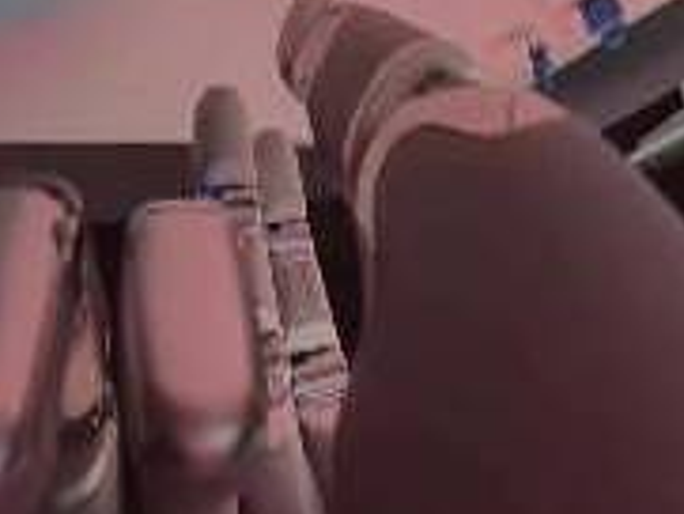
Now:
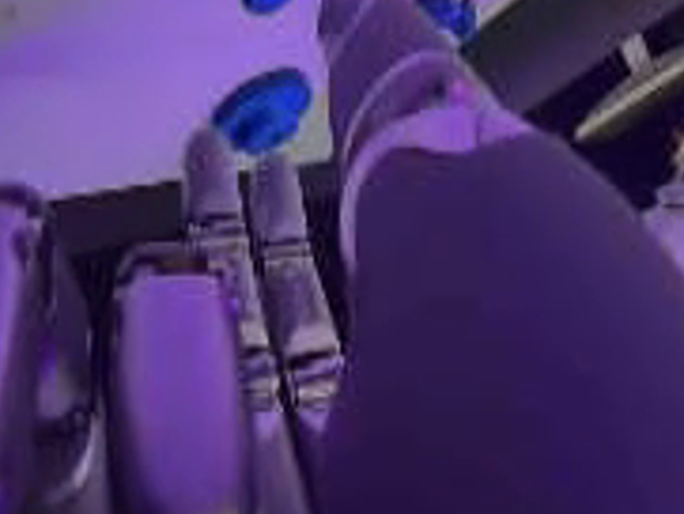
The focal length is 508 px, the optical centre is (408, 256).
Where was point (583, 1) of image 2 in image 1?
out of view
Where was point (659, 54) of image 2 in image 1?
out of view
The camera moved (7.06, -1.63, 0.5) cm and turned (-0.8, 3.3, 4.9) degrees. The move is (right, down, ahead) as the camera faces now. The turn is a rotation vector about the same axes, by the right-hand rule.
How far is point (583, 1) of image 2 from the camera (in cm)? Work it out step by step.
Same point in image 1: out of view, so can't triangulate
Depth by eye ≈ 43.1 cm
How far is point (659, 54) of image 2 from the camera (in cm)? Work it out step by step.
Same point in image 1: out of view, so can't triangulate
Depth by eye ≈ 162.5 cm
